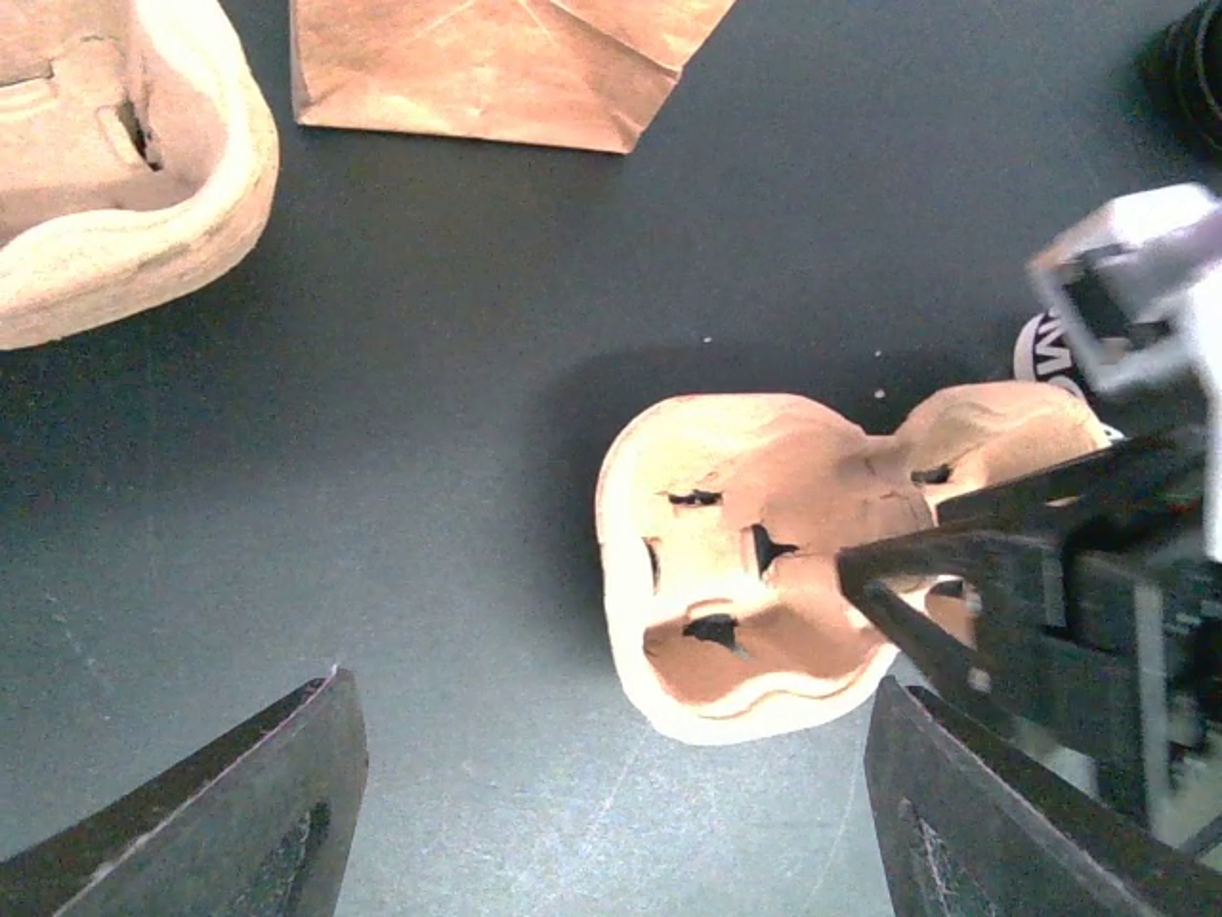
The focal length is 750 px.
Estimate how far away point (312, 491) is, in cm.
23.6
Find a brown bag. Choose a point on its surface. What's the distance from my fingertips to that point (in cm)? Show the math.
Where the fingertips would meet: pixel (617, 722), depth ≈ 9.6 cm
Brown bag: pixel (579, 75), depth ≈ 24.2 cm
Forward = object depth - fingertip depth = 24.2 - 9.6 = 14.6 cm
Right of the fingertips ≈ -1.2 cm
Down from the fingertips ≈ -15.9 cm
Total distance = sqrt(forward^2 + right^2 + down^2) = sqrt(14.6^2 + (-1.2)^2 + (-15.9)^2) = 21.6 cm
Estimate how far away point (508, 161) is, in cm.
27.0
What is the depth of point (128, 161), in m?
0.207
